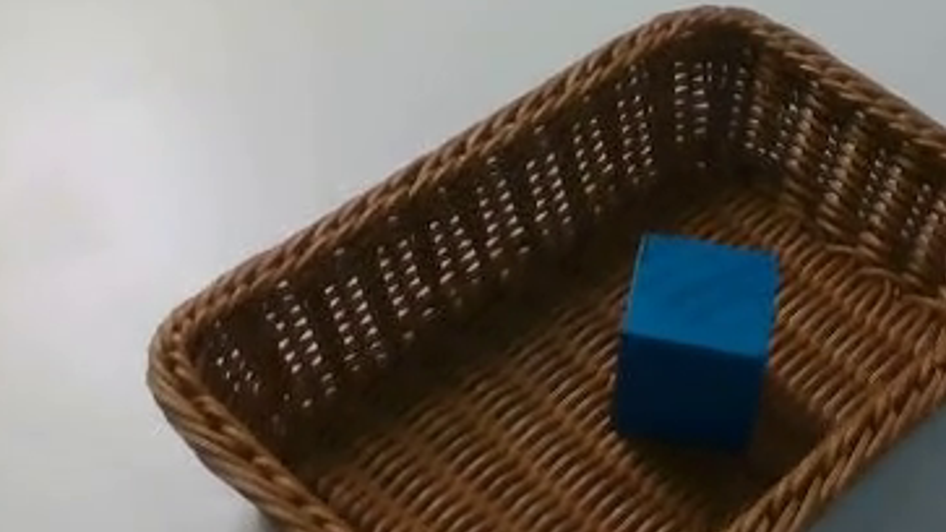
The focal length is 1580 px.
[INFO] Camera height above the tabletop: 0.459 meters
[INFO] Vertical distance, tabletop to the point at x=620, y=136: 0.038 meters
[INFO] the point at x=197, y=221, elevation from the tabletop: 0.000 meters
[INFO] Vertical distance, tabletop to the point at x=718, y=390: 0.045 meters
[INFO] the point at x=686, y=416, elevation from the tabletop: 0.028 meters
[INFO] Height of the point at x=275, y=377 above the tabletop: 0.031 meters
